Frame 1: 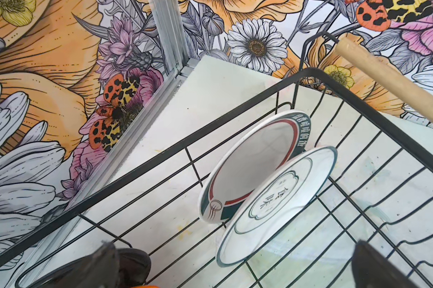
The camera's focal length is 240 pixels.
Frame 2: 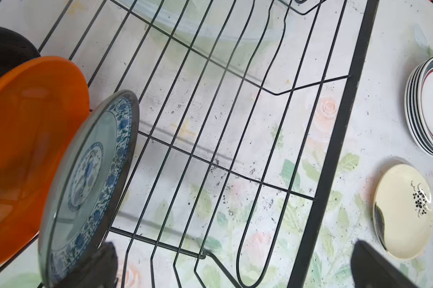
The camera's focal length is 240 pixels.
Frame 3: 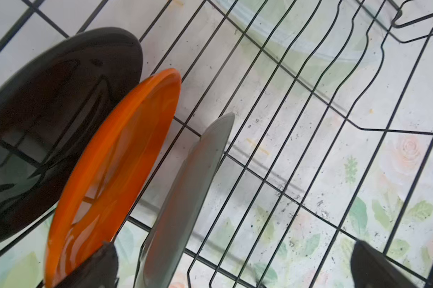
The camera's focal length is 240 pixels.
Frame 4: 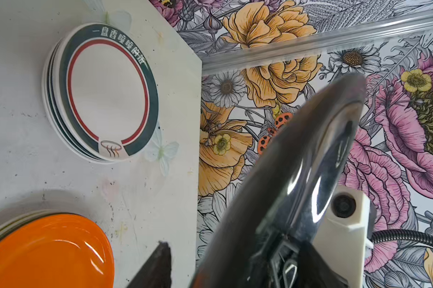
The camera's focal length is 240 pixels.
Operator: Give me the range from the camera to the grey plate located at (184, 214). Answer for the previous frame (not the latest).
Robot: 12.2 cm
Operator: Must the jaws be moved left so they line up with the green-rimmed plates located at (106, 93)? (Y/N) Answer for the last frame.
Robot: Y
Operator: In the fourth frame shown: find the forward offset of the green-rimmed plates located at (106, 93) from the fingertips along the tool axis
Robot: 26.4 cm
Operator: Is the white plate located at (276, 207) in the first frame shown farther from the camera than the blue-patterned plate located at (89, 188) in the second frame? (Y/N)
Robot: Y
